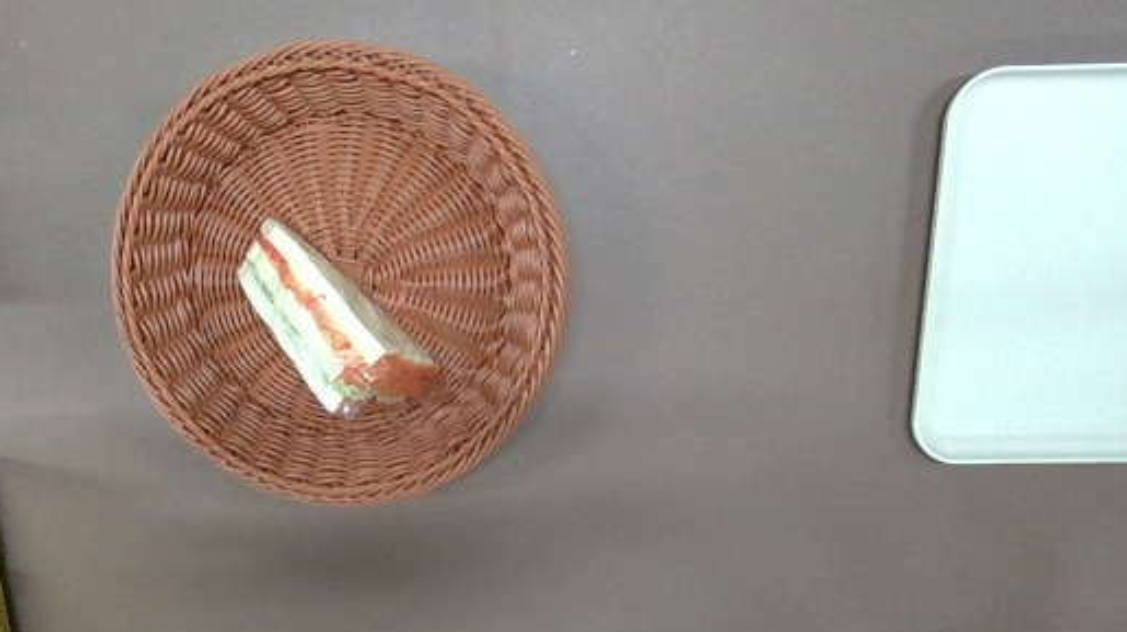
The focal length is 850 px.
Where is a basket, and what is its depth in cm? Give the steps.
Position in the image: (349, 141)
Edges: (340, 42), (340, 504)
Apparent span = 504 - 42 = 462 px
Actual span ~ 29.0 cm
Depth = focal length * actual span / apparent span = 850 * 29.0 / 462 = 53.4 cm
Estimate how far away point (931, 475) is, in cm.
60.9
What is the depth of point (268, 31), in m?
0.56
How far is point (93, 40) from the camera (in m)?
0.56
